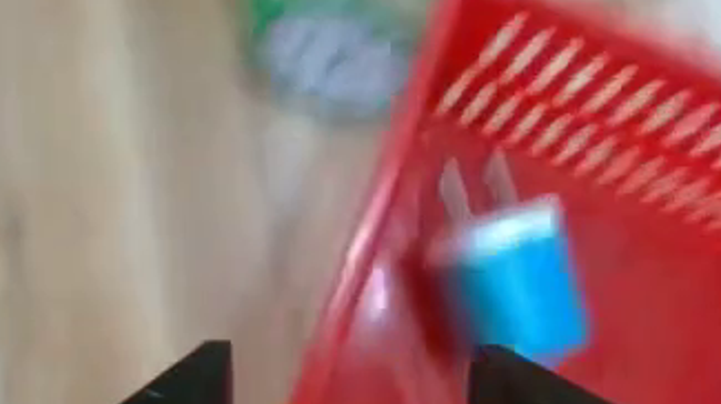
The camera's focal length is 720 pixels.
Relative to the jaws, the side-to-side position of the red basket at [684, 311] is 104 mm to the right.
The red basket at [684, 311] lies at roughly 204 mm from the camera.
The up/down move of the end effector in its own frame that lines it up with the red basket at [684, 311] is 33 mm down.
